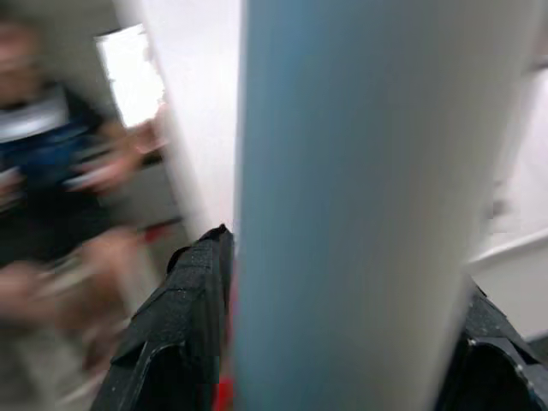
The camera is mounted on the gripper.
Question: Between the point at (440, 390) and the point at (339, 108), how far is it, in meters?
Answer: 0.06 meters

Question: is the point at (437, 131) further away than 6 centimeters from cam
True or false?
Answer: false

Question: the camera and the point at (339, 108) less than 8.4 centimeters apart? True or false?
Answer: true

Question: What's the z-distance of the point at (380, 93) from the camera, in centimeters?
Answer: 4 centimeters

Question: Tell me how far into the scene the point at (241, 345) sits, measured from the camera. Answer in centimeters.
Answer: 6 centimeters

